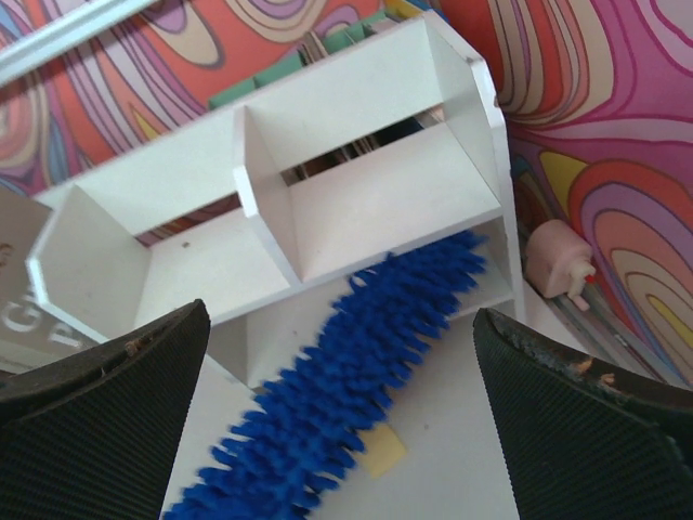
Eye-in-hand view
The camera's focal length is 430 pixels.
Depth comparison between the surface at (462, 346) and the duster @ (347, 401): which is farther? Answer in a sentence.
Looking at the surface at (462, 346) and the duster @ (347, 401), the one further back is the surface at (462, 346).
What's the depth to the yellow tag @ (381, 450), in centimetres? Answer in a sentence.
The scene depth at the yellow tag @ (381, 450) is 50.9 cm.
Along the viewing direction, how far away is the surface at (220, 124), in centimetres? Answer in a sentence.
From where the picture was taken, the surface at (220, 124) is about 40.0 cm away.
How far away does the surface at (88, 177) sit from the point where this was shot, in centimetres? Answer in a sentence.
From the lens, the surface at (88, 177) is about 42.3 cm away.
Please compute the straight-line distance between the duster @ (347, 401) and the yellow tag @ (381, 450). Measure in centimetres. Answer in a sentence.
The straight-line distance between the duster @ (347, 401) and the yellow tag @ (381, 450) is 22.9 cm.
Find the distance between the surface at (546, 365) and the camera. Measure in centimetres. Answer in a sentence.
The surface at (546, 365) has a depth from the camera of 9.8 cm.
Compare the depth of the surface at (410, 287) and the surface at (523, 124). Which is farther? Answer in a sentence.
Between the surface at (410, 287) and the surface at (523, 124), the one lying at greater depth is the surface at (523, 124).
